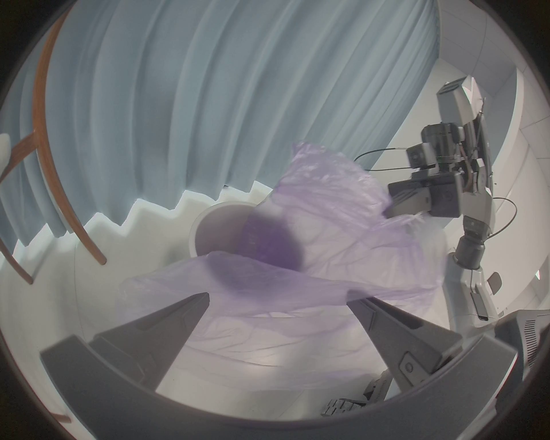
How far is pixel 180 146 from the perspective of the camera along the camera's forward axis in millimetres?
375

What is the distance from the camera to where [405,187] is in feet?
0.49

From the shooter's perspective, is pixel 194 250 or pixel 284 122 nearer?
pixel 194 250

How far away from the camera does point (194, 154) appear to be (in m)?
0.47

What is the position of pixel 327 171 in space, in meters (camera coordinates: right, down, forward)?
(0.045, -0.042, 0.119)

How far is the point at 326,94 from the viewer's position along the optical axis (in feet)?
1.72

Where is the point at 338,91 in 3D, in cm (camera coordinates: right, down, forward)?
(34.6, -69.9, 59.9)

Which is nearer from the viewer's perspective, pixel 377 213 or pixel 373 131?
pixel 377 213

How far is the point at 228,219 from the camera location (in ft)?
1.12

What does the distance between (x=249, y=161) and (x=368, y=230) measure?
23.54 inches

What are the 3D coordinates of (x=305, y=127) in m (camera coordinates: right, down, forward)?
(0.151, -0.450, 0.632)

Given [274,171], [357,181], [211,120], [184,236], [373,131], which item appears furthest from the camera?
[373,131]

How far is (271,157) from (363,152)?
1.27m

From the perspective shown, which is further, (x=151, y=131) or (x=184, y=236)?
(x=184, y=236)

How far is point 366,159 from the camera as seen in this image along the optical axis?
5.296 feet

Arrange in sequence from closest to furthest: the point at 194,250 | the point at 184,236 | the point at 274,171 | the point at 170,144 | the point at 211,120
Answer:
1. the point at 194,250
2. the point at 170,144
3. the point at 211,120
4. the point at 184,236
5. the point at 274,171

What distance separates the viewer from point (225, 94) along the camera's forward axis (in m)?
0.35

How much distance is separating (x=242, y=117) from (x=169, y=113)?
289mm

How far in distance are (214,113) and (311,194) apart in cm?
47.2

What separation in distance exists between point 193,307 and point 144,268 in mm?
430

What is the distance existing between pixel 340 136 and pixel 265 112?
0.68 m

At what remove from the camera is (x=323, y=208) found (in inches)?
4.78

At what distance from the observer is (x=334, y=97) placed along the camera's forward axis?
0.62 m
